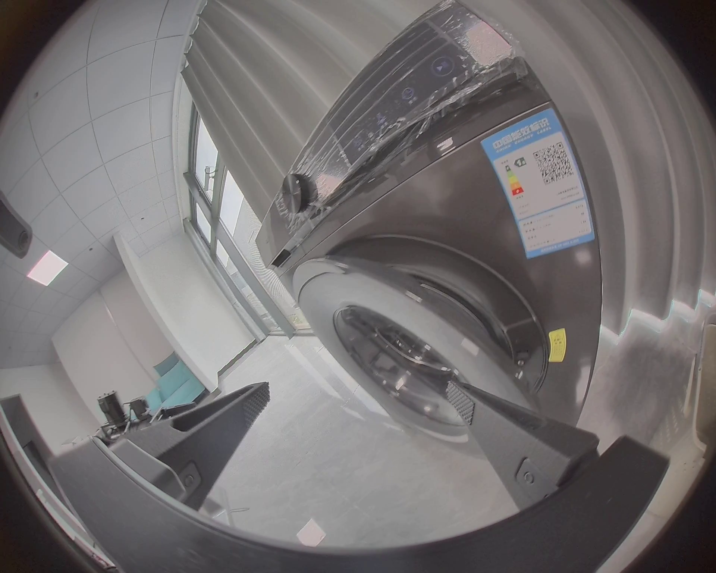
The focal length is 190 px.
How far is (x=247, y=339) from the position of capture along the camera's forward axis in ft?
11.523

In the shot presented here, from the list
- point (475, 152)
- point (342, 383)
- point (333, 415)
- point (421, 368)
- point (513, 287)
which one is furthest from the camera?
point (342, 383)

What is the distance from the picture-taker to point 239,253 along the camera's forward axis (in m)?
2.354

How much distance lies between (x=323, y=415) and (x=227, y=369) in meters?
3.223

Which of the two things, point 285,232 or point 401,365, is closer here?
point 285,232

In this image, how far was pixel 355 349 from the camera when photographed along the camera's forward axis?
0.458 metres

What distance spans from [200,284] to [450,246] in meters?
4.243

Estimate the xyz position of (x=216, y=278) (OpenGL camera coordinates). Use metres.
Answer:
(-2.732, 0.144, -3.233)

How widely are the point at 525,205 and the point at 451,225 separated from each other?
0.229 feet

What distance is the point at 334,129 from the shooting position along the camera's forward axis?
0.179 meters

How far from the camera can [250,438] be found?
3.389ft

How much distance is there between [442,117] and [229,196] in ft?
7.872

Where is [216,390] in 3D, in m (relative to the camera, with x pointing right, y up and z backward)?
(-2.075, -1.528, -2.233)

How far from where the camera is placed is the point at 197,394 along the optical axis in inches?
84.57

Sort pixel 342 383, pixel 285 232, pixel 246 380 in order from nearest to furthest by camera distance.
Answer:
pixel 285 232 → pixel 342 383 → pixel 246 380

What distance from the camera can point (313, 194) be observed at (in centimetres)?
24.4

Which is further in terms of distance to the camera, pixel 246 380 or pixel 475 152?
pixel 246 380

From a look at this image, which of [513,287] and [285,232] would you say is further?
[285,232]

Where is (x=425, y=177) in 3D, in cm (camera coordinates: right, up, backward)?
(6.2, 10.0, -15.8)

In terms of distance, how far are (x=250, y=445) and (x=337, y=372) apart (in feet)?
2.673

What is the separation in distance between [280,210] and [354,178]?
0.611ft

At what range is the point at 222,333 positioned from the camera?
3.174 meters

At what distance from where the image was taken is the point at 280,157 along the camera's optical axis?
764 mm
